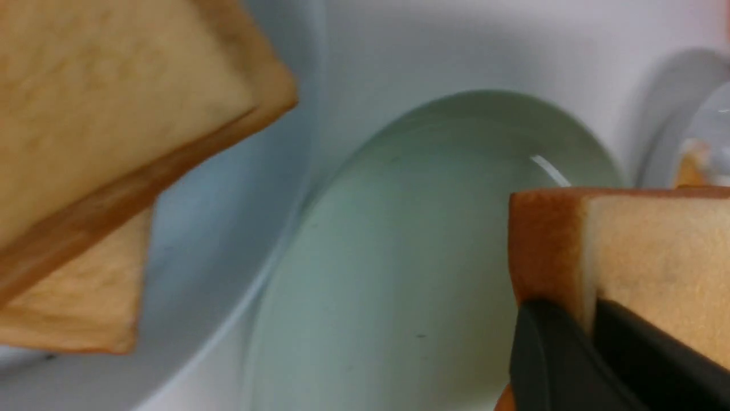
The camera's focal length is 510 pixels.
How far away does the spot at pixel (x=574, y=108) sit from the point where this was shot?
9.2 inches.

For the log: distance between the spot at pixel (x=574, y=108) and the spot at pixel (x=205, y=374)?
7.4 inches.

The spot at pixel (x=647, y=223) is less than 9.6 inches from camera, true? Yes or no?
Yes.

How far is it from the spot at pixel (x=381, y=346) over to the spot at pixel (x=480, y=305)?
1.9 inches.

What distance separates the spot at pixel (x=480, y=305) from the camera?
7.8 inches.

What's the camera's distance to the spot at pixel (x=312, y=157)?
5.6 inches.

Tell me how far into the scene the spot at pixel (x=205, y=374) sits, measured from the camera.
5.6 inches.

